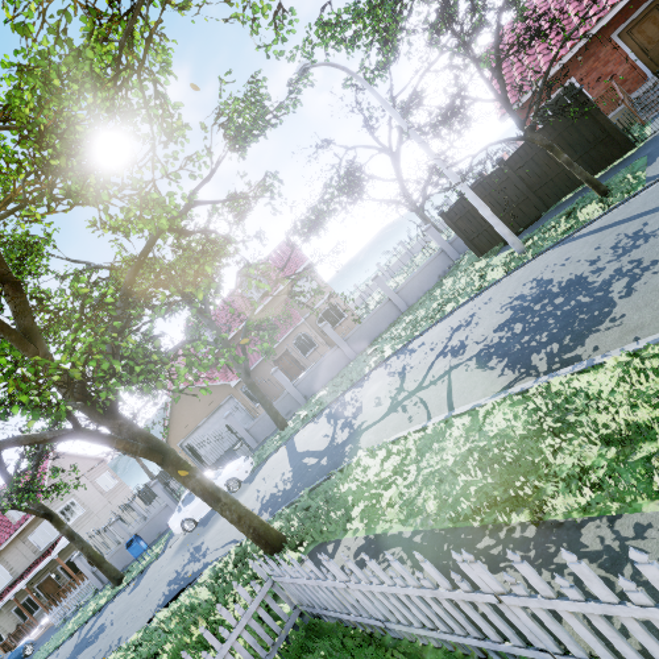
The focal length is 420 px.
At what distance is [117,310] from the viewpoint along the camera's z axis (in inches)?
350

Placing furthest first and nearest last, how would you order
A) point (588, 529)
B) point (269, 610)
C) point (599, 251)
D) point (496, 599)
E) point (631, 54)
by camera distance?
point (631, 54) → point (599, 251) → point (269, 610) → point (588, 529) → point (496, 599)

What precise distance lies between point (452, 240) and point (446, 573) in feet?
64.1

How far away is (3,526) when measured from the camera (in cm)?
2921

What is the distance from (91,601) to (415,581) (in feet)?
85.4

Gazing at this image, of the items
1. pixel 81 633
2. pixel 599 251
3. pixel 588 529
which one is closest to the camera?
pixel 588 529

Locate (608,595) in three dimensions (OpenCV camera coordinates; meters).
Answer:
(1.55, 1.49, 2.48)

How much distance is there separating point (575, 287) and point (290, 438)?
42.9ft

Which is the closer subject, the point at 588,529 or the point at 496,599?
the point at 496,599

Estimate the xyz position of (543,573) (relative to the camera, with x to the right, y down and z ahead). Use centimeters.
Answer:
(195, 224, 402)

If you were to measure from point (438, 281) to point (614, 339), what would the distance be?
15.8m

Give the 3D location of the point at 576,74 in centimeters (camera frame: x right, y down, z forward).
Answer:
(1000, -1039, 1795)

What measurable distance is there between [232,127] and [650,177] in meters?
10.6

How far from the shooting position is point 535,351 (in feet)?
26.5

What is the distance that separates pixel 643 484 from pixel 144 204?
8944 millimetres

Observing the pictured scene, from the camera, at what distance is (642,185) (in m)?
11.1

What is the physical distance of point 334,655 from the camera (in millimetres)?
5011

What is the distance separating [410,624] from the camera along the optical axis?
4.29 meters

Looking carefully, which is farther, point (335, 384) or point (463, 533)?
point (335, 384)

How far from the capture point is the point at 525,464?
547cm

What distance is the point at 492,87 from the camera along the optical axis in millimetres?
11853

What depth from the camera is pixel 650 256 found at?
306 inches

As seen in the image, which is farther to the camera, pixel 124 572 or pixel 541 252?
pixel 124 572
